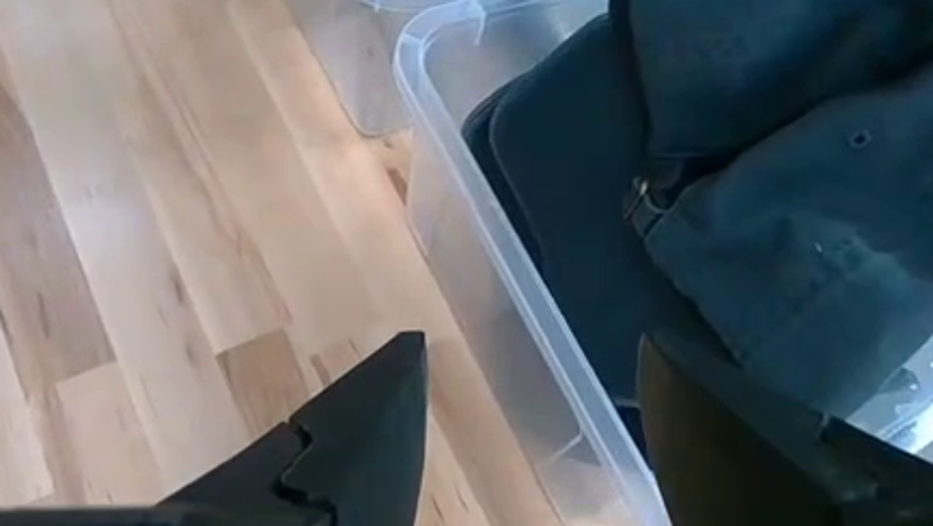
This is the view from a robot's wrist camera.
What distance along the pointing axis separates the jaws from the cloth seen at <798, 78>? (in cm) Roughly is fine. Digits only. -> 18
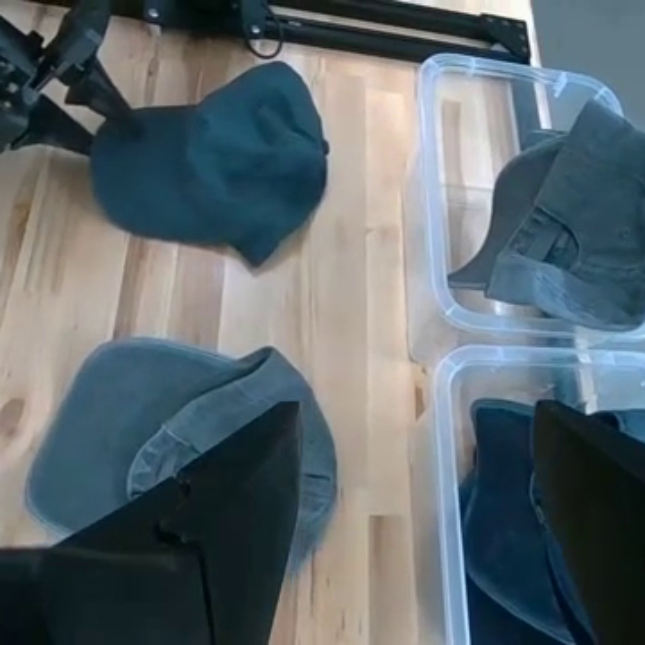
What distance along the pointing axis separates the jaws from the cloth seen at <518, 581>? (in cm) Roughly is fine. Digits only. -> 23
